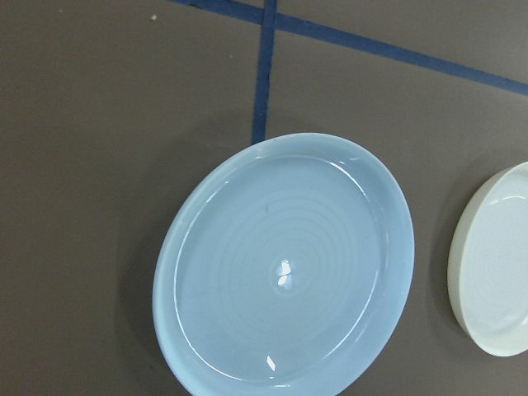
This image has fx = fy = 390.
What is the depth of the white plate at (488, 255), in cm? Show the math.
Real size: about 15.2 cm
Edges: (487, 181), (487, 351)
Apparent size = 351 - 181 = 170 px
Depth = focal length * real size / apparent size = 390 * 15.2 / 170 = 34.9 cm
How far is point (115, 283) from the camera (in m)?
0.216
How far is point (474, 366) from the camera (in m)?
0.365
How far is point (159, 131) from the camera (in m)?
0.216
